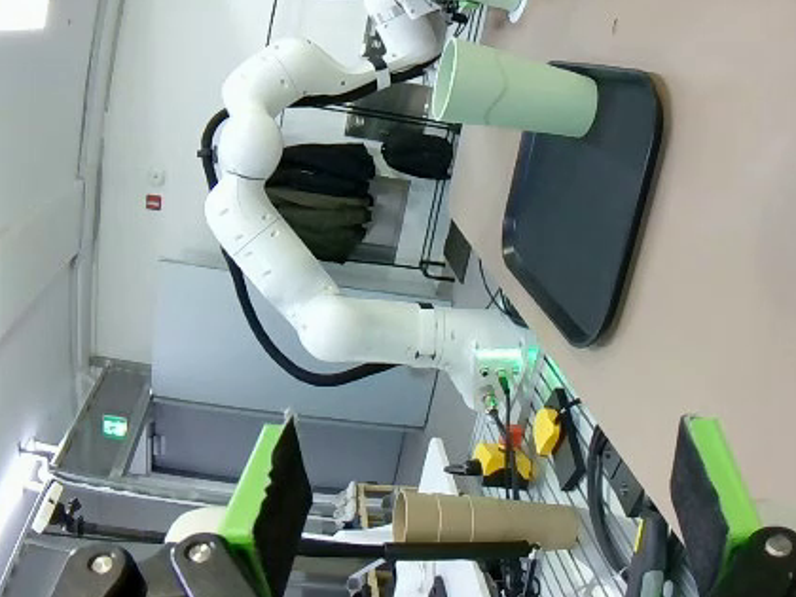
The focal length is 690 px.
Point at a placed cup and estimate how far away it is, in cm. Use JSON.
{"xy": [488, 86], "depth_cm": 65.0}
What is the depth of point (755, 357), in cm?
41.1
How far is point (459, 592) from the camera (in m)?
1.140
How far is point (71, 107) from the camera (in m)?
3.569
